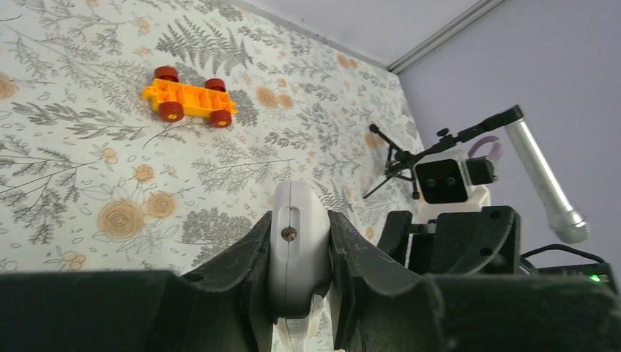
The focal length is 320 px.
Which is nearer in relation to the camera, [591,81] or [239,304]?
[239,304]

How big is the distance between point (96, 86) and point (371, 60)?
69.0 centimetres

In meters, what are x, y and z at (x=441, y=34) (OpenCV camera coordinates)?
(0.336, -0.376, 0.813)

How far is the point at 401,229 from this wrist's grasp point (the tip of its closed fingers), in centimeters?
13.7

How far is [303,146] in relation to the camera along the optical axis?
0.53 m

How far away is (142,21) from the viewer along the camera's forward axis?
405 millimetres

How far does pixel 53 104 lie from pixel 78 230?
5.07 inches

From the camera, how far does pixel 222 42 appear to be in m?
0.49

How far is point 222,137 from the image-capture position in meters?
0.42

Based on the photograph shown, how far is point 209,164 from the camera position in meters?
0.40

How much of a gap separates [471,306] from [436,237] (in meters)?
0.24

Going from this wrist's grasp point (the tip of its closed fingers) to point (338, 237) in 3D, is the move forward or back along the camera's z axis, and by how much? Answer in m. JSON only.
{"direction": "back", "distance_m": 0.041}

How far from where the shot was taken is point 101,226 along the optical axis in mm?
294

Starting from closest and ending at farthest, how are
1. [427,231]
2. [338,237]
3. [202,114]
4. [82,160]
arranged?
[338,237] → [427,231] → [82,160] → [202,114]

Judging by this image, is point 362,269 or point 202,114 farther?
point 202,114

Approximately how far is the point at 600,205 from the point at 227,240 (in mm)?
710

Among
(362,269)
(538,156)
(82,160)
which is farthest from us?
(538,156)

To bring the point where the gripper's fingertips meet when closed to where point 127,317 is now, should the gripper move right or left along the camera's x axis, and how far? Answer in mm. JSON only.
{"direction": "left", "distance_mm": 16}

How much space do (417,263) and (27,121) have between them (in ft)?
1.22

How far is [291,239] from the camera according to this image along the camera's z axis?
4.05 inches

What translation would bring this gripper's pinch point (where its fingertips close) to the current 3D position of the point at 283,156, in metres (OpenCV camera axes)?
(-0.042, -0.054, 0.337)

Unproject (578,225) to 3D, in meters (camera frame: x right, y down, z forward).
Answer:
(0.403, 0.070, 0.470)

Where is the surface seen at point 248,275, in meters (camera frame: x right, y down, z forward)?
(-0.015, 0.023, 0.076)

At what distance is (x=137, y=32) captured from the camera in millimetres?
395

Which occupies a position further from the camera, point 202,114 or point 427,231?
point 202,114

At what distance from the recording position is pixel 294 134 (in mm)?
521

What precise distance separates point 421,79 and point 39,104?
2.742ft
